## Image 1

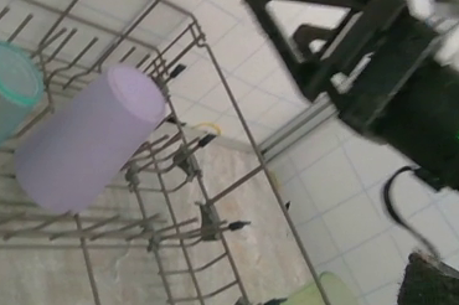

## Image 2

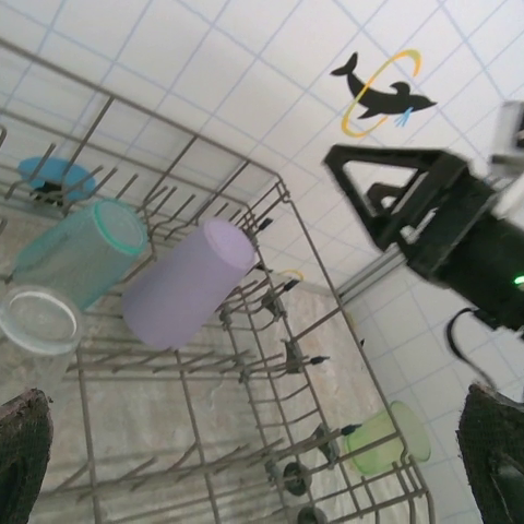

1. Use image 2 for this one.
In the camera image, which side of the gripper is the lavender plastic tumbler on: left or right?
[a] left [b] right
a
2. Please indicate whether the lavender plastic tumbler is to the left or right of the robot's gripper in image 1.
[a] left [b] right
a
